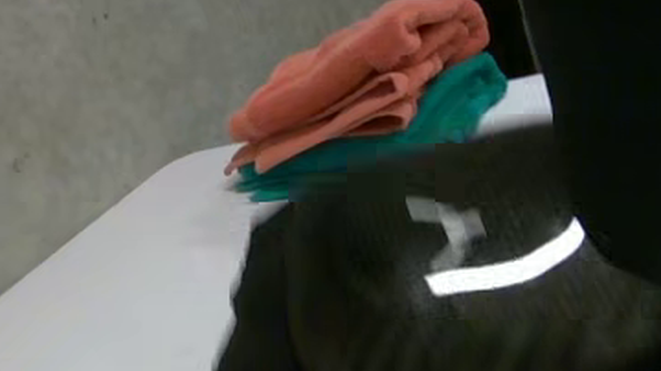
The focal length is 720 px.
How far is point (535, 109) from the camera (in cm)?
62.0
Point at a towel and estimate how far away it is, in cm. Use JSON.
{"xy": [353, 85], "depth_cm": 60.1}
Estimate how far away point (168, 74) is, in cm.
101.6
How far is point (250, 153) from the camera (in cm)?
69.2
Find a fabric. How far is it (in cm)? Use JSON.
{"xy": [456, 100], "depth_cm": 62.8}
